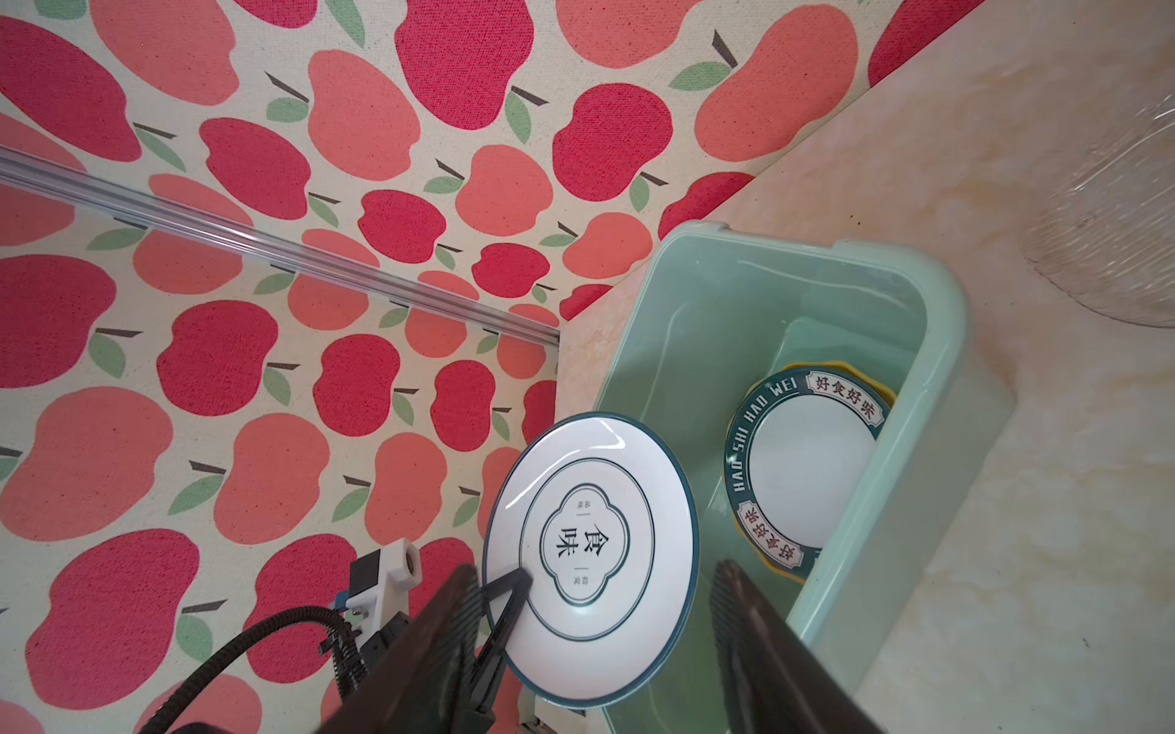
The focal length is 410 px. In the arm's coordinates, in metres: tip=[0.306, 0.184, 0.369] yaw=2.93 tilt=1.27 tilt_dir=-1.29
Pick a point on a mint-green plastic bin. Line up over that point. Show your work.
Mint-green plastic bin: pixel (947, 304)
Where the gripper would land: (1053, 592)
Gap right in the image ≈ 0.053 m (as if seen from straight overhead; perspective puts the point's pixel left of the landing spot)
Gap up in the image ≈ 0.105 m
Image right, in the arm's axes = (cos(yaw), sin(yaw)) = (cos(2.93), sin(2.93)) = (-0.978, 0.210)
Image up, in the arm's axes = (-sin(yaw), cos(yaw)) = (-0.210, -0.978)
Move = gap right × image right + gap up × image up = 0.053 × (-0.978, 0.210) + 0.105 × (-0.210, -0.978) = (-0.074, -0.092) m
New position = tip + move = (0.306, 0.184) + (-0.074, -0.092) = (0.232, 0.092) m
Length of the move = √((-0.074)² + (-0.092)²) = 0.118 m
Lined up before the move (within 0.02 m)? 0.118 ≥ 0.02, so no
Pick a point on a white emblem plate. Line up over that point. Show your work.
White emblem plate: pixel (591, 552)
Where the gripper would land: (1053, 592)
Gap right in the image ≈ -0.185 m
Gap up in the image ≈ 0.028 m
Image right, in the arm's axes = (cos(yaw), sin(yaw)) = (cos(2.93), sin(2.93)) = (-0.978, 0.210)
Image up, in the arm's axes = (-sin(yaw), cos(yaw)) = (-0.210, -0.978)
Move = gap right × image right + gap up × image up = -0.185 × (-0.978, 0.210) + 0.028 × (-0.210, -0.978) = (0.175, -0.066) m
New position = tip + move = (0.306, 0.184) + (0.175, -0.066) = (0.481, 0.118) m
Length of the move = √(0.175² + (-0.066)²) = 0.187 m
Lined up before the move (within 0.02 m)? 0.187 ≥ 0.02, so no
